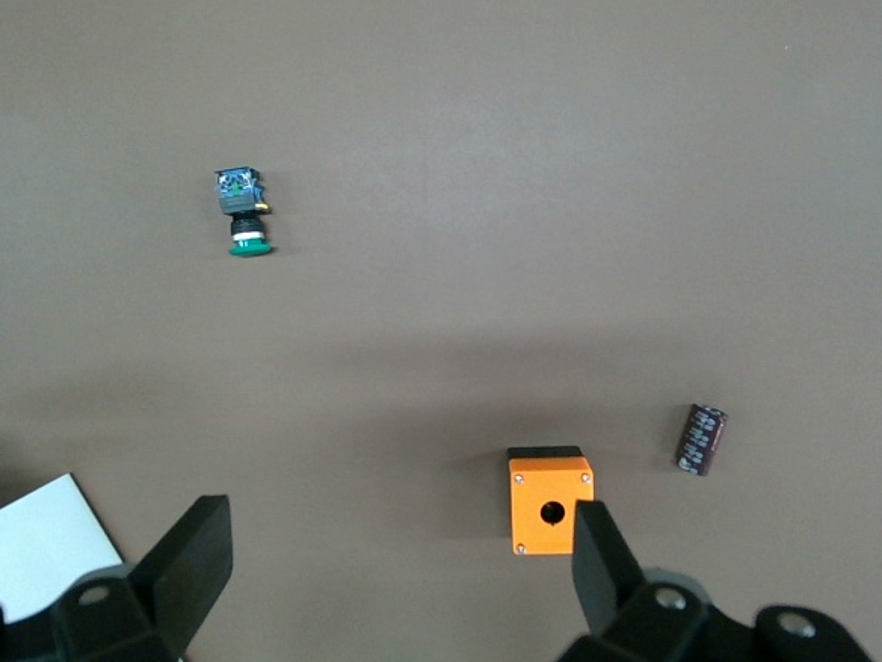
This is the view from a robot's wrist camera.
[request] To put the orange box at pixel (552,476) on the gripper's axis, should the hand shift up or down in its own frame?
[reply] down
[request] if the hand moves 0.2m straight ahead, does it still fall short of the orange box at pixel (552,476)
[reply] yes
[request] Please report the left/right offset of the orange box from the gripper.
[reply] right 0.107m
